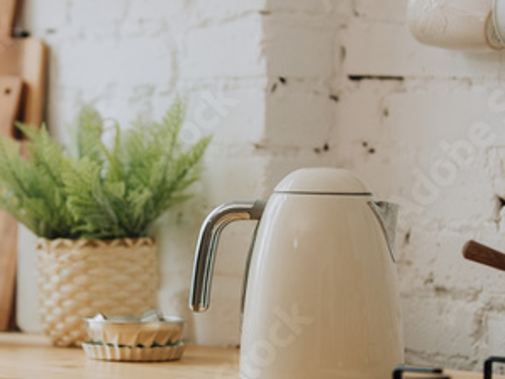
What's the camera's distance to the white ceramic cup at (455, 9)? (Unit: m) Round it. 2.08 m.
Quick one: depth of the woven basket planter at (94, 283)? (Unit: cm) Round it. 226 cm.
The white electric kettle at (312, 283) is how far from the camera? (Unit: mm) 1944 mm.
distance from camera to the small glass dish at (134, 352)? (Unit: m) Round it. 2.14 m.
